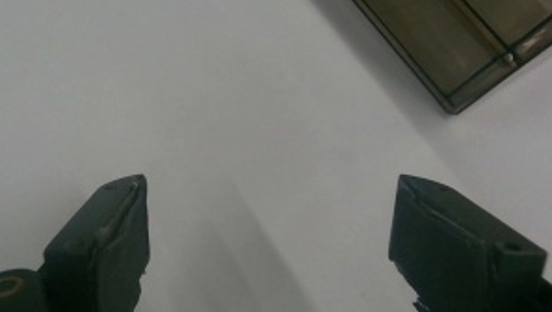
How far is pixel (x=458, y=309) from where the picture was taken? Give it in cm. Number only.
7.6
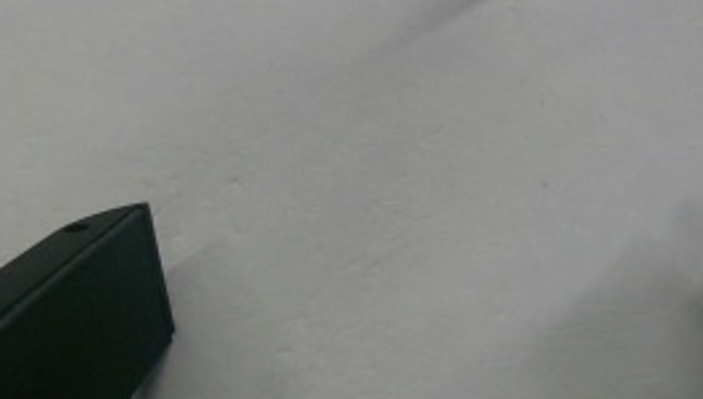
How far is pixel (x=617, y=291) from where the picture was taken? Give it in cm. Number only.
12.3
